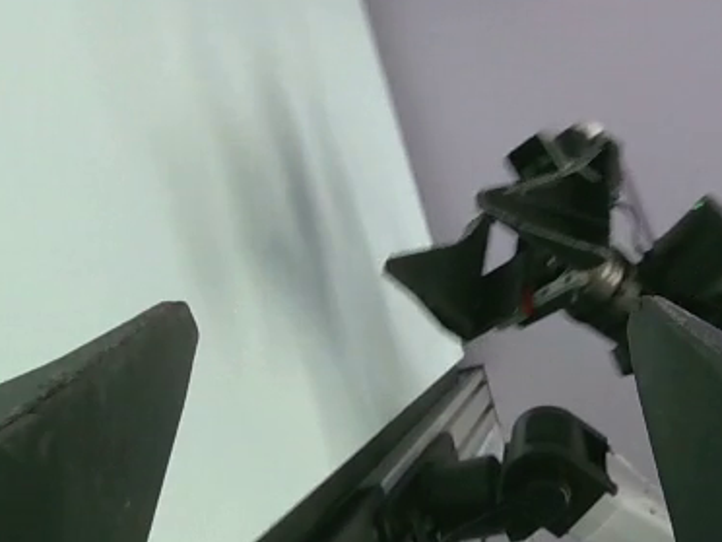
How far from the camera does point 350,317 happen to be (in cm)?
60.5

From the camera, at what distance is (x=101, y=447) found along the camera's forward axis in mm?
112

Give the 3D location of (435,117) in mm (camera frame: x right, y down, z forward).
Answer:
(92, -186, 909)

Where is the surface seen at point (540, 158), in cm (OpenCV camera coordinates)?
(12.2, -7.7, 50.5)

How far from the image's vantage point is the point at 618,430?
888 millimetres

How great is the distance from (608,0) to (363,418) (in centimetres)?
56.6

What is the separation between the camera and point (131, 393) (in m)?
0.122

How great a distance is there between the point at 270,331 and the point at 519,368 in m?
0.504

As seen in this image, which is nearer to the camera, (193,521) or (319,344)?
(193,521)

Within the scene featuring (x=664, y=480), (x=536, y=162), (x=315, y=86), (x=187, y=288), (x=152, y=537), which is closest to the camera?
(x=664, y=480)

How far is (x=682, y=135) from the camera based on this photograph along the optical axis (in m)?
0.820

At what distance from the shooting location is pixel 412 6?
90.7cm

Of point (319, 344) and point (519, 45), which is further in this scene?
point (519, 45)

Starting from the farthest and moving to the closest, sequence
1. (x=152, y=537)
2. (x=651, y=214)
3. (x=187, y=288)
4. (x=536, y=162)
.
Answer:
(x=651, y=214) → (x=536, y=162) → (x=187, y=288) → (x=152, y=537)

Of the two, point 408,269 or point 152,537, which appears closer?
point 152,537

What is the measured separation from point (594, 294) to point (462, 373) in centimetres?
43.8

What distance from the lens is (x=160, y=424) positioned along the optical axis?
0.136m

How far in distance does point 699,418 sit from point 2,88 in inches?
12.26

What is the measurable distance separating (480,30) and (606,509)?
56.8cm

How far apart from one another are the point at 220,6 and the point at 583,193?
0.287 meters

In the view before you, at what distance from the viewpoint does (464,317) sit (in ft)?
1.663

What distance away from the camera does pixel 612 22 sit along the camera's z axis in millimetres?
836

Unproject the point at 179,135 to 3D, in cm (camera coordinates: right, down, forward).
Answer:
(-10.5, -7.9, 44.5)
